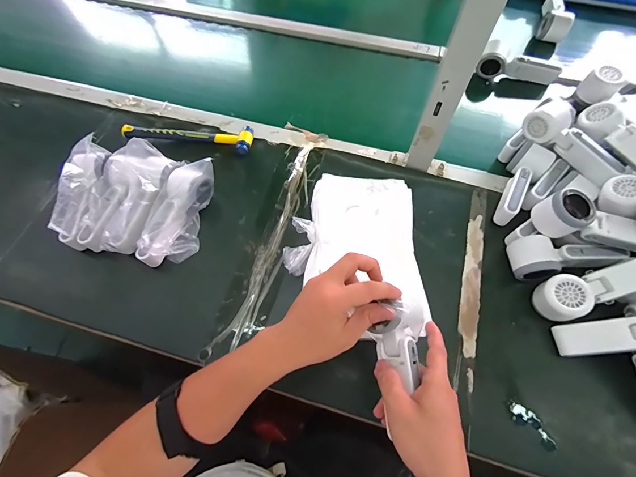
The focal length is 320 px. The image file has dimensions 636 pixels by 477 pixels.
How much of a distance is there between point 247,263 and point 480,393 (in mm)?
379

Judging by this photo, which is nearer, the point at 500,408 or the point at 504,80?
the point at 500,408

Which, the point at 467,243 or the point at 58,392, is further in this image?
the point at 58,392

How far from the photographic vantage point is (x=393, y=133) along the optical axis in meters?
0.662

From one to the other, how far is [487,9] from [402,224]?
0.873 feet

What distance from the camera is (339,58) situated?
761 millimetres

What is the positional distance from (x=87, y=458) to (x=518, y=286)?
58.3 cm

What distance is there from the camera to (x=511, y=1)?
0.900 meters

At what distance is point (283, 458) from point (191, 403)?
295 millimetres

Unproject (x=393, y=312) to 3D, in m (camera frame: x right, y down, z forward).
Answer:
(0.078, 0.076, 0.329)

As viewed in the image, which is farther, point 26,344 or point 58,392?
point 26,344

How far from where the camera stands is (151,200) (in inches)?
19.94

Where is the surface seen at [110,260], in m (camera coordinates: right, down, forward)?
(-0.344, 0.036, 0.533)

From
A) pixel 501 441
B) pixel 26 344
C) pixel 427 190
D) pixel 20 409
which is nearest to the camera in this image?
pixel 501 441

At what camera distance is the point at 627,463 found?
1.314 ft

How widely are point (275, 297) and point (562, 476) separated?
421mm

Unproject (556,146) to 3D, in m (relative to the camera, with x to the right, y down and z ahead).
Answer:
(0.404, -0.156, 0.543)

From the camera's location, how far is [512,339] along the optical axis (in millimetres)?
463

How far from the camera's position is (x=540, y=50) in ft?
2.564

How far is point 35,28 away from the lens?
1134mm

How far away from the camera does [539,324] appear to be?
0.469 metres

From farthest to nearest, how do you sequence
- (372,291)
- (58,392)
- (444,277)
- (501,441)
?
(58,392) > (444,277) > (501,441) > (372,291)

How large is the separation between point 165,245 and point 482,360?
0.490 m
